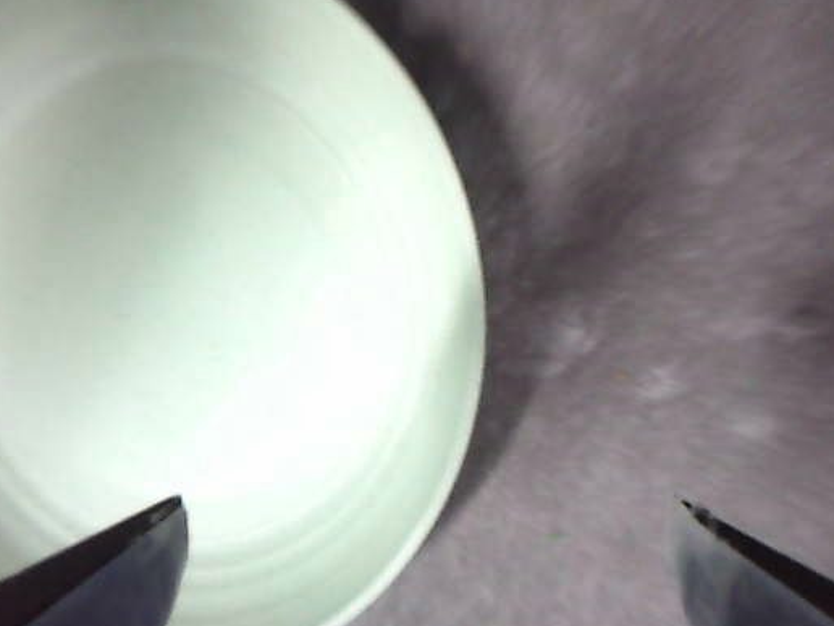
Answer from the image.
Along the gripper frame's vertical axis, how far is the light green plate seen at 188,314 from where the gripper points in inches? Reply in plain English. Looks like 0.5 inches up.
Does the light green plate seen at 188,314 appear on the left or right relative to the tool tip? Reply in plain English. Left, judging by the image.
How far forward until the jaws are level with the light green plate seen at 188,314 in inches? Reply in plain English. I'd say 3.6 inches.
